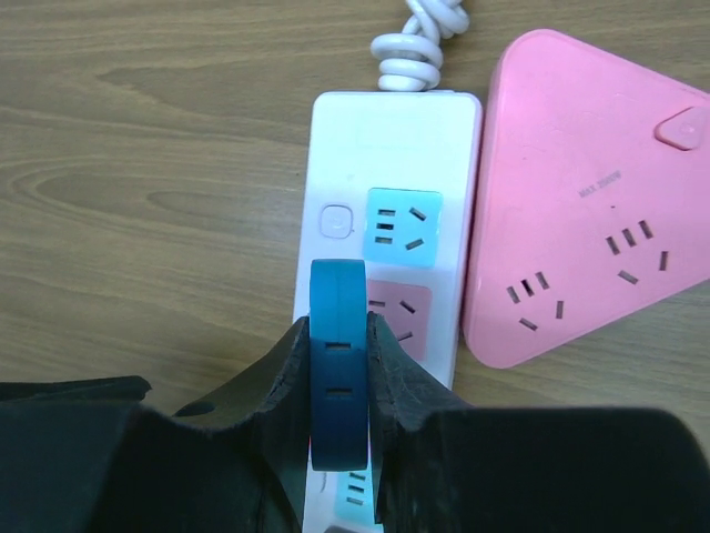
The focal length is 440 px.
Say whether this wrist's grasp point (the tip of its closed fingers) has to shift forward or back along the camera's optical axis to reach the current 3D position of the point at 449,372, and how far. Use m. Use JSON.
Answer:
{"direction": "forward", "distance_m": 0.046}

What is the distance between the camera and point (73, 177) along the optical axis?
11.38 inches

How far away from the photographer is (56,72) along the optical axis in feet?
0.95

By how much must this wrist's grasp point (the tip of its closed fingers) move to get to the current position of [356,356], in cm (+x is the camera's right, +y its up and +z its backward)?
(0.5, -0.6, 2.4)

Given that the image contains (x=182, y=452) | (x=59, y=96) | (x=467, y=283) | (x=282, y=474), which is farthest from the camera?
(x=59, y=96)

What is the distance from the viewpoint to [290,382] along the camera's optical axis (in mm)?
91

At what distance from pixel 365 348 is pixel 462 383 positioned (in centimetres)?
11.1

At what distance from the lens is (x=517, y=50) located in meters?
0.16

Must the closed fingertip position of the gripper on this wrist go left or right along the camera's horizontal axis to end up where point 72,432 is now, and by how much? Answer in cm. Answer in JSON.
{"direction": "left", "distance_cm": 1.7}

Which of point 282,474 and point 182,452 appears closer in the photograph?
point 182,452

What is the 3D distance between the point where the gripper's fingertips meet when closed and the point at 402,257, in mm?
58

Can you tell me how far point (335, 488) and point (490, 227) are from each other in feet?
0.46

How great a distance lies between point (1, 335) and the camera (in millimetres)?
313

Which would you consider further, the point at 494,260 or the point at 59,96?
the point at 59,96

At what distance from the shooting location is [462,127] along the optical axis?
0.19 m

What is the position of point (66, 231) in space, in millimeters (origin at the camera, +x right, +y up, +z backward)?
(-196, 26, -292)

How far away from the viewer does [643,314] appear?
0.640 ft

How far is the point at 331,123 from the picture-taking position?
0.20 metres

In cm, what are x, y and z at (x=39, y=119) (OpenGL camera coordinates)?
(-21.7, 10.3, -29.7)

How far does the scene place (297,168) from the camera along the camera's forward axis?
0.791ft

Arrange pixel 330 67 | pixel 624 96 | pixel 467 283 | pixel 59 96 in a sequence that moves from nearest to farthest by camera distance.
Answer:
pixel 624 96 → pixel 467 283 → pixel 330 67 → pixel 59 96

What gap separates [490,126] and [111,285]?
0.25 m

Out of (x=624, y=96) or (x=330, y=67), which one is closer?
(x=624, y=96)

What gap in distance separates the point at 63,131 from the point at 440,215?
26.3 cm

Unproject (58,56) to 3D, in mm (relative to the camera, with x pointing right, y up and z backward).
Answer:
(-200, 143, -290)
